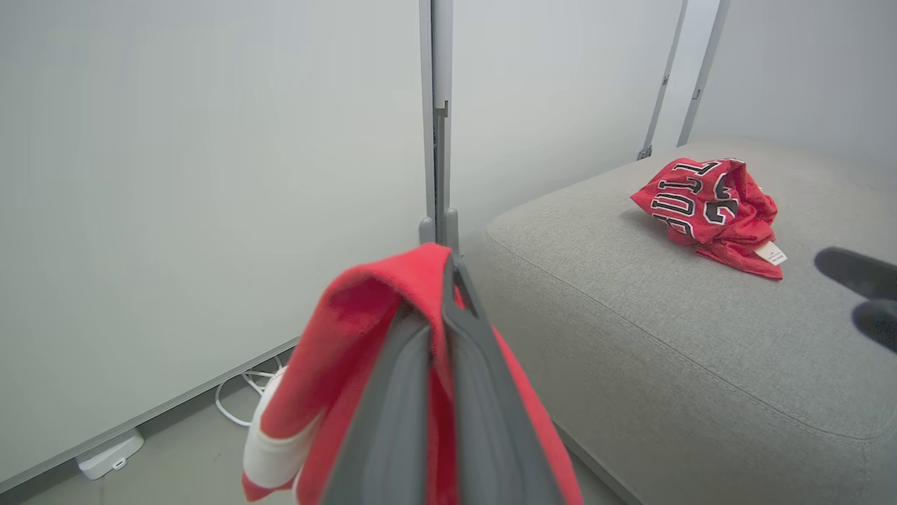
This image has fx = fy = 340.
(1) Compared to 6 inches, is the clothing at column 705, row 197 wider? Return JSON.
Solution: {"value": false}
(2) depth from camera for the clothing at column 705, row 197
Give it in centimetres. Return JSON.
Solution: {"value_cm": 42.6}
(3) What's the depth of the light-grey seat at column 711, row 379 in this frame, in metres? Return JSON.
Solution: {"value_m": 0.329}
